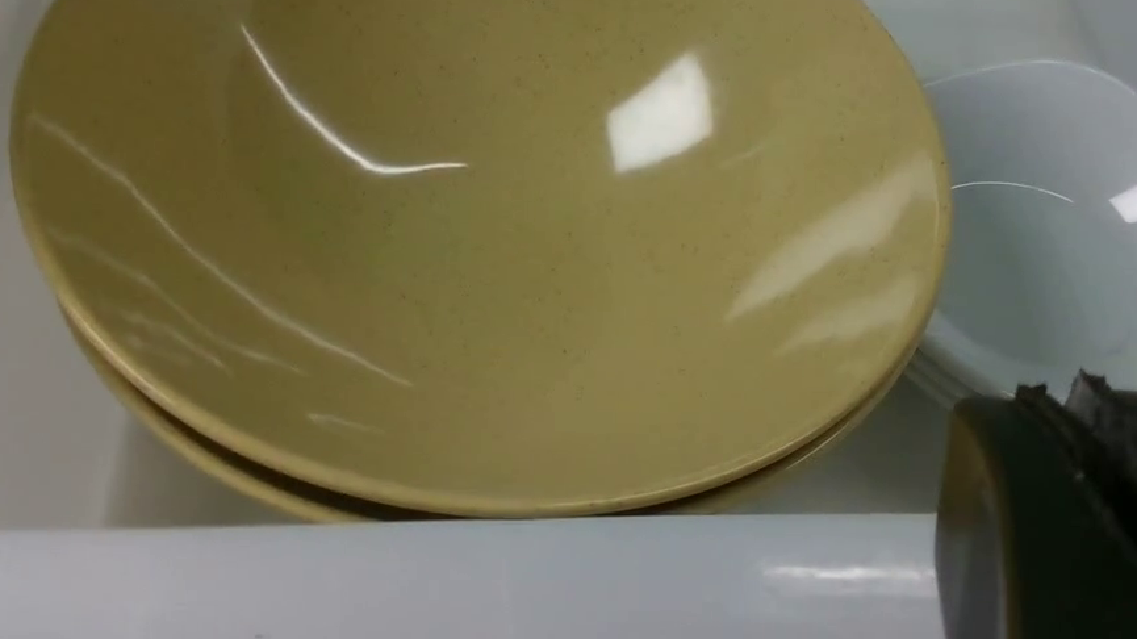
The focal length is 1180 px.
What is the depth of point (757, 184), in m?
0.333
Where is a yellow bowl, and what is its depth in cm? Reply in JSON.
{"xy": [483, 167], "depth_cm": 36.3}
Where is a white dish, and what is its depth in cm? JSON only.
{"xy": [1125, 276], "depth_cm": 37.0}
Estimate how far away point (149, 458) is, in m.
0.325
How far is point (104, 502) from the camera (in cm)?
31.6
